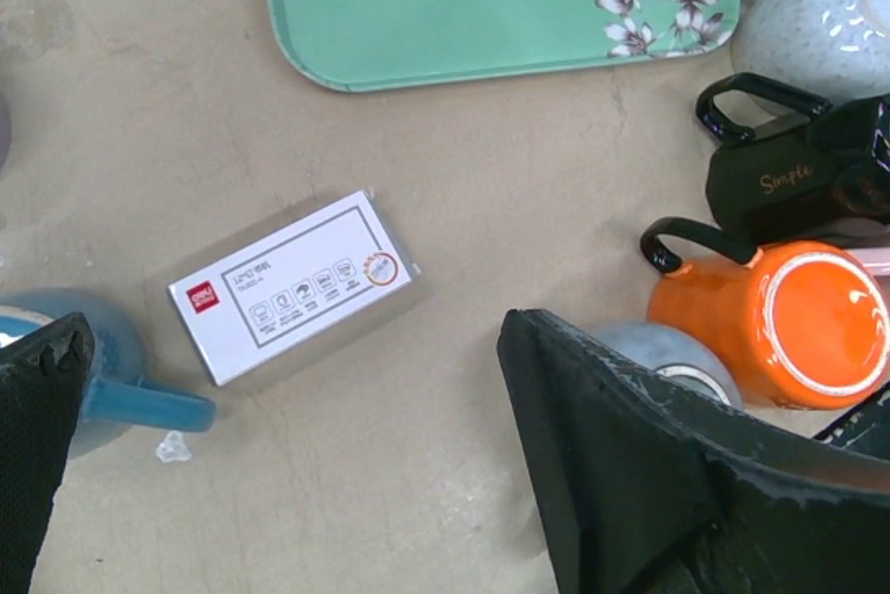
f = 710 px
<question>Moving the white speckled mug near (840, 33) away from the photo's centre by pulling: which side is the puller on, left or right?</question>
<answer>right</answer>
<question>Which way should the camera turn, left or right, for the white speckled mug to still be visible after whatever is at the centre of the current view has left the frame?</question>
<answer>right</answer>
